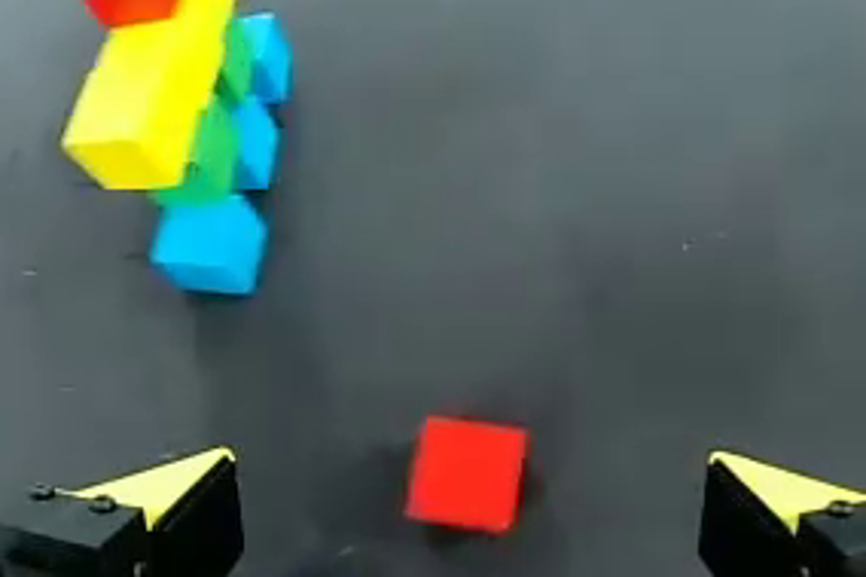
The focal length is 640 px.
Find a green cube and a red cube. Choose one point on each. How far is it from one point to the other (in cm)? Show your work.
Green cube: at (211, 160), depth ≈ 21.4 cm
Red cube: at (471, 459), depth ≈ 18.0 cm
Offset across the image ≈ 13.0 cm
Depth offset = 21.4 - 18.0 = 3.4 cm
Straight-line distance = √(offset across the image² + depth offset²) = √(13.0² + 3.4²) = 13.4 cm
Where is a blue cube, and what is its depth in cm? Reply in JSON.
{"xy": [205, 251], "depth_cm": 21.9}
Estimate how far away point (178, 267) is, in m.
0.222
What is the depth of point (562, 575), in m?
0.188
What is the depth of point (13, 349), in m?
0.238
